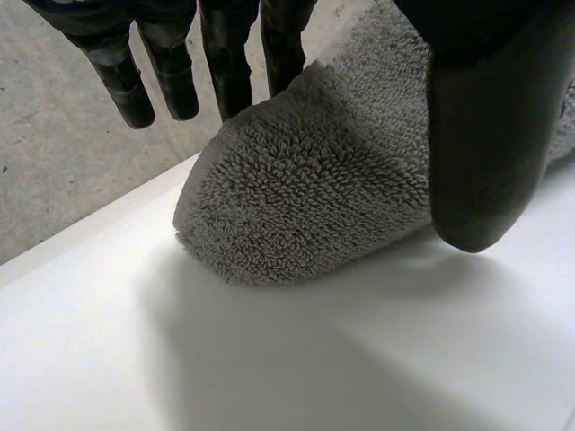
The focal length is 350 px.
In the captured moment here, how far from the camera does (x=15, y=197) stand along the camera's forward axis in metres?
0.45

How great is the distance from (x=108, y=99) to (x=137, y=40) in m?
0.10

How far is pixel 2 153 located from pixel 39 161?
3.8cm

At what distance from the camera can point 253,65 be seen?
608 mm

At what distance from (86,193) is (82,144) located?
6.8 cm

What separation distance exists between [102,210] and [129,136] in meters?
0.12

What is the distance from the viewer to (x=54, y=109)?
45.9 cm

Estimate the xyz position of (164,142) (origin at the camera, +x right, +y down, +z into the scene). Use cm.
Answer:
(-19.1, -11.8, 54.3)

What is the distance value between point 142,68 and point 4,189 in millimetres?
243

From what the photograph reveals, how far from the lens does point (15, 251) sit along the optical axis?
1.494 feet

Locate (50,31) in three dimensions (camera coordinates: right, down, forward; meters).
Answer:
(-0.303, -0.239, 0.446)

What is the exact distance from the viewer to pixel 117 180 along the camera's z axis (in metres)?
0.51

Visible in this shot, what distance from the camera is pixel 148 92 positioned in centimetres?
52.1

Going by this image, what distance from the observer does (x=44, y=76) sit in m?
0.45

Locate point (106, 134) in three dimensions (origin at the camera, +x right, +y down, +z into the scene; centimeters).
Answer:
(-25.8, -12.0, 49.7)

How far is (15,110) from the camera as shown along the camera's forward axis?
437mm

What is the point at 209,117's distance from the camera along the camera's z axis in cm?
57.8

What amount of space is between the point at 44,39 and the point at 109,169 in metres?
0.17
